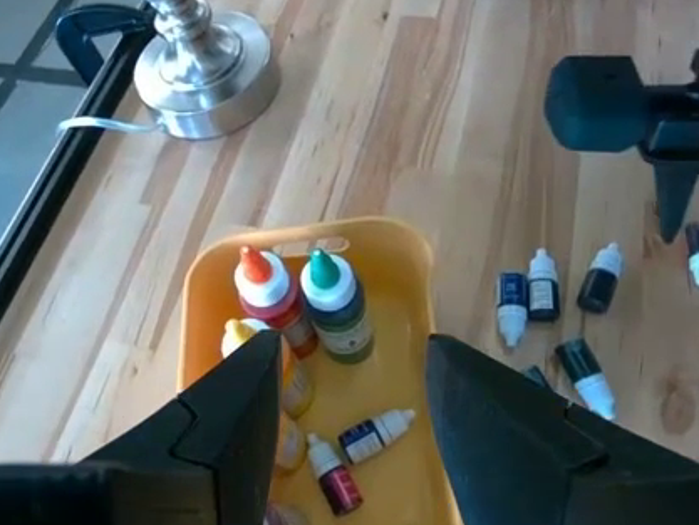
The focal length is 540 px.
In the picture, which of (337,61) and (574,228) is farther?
(337,61)

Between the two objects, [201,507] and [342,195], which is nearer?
[201,507]

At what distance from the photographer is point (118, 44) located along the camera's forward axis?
526 millimetres

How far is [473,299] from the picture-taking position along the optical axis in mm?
375

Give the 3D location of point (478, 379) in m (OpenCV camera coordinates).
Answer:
(0.020, 0.018, 0.085)

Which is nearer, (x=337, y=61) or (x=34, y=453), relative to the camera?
(x=34, y=453)

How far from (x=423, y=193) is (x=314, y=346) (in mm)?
147

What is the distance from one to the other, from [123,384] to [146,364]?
21 millimetres

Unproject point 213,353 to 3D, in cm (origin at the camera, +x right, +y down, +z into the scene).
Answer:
(-8.1, 5.4, 31.7)

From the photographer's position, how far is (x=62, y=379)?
385 millimetres

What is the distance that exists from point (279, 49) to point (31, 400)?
0.374m

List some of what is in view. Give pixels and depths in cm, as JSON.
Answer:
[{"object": "orange tray", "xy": [403, 448], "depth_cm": 33.2}]

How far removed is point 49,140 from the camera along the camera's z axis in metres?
1.808

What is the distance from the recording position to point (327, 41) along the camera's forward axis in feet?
1.686

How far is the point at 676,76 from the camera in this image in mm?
440

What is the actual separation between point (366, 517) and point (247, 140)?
314 millimetres

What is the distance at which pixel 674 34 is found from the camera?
460mm

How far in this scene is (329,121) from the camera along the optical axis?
46.7cm
